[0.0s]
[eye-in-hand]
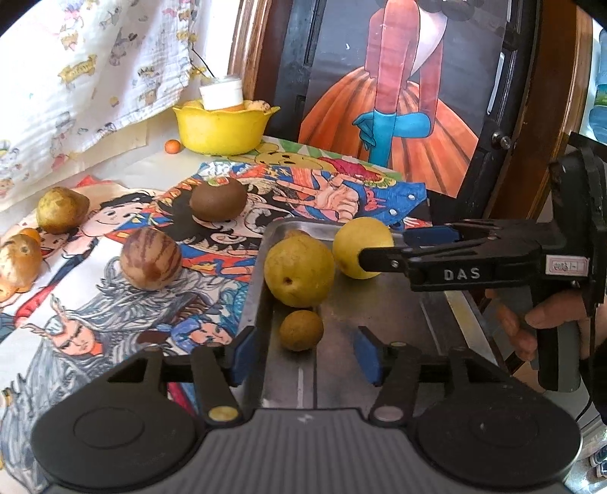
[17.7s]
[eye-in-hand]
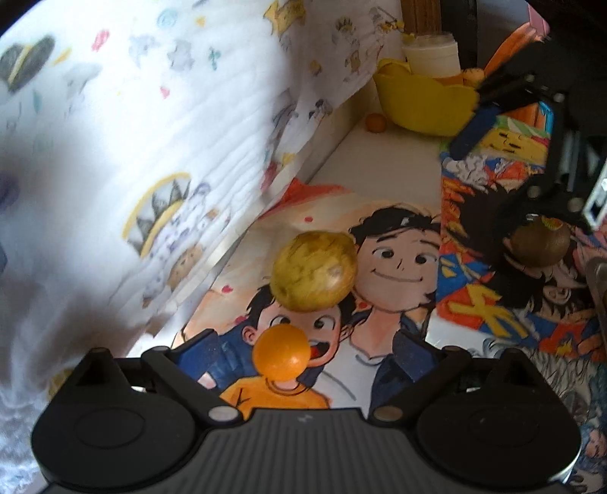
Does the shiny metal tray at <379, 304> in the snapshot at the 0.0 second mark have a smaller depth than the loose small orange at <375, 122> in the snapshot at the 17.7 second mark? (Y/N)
Y
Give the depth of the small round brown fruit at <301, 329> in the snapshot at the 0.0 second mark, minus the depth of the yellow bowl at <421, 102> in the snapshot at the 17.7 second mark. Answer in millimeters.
-134
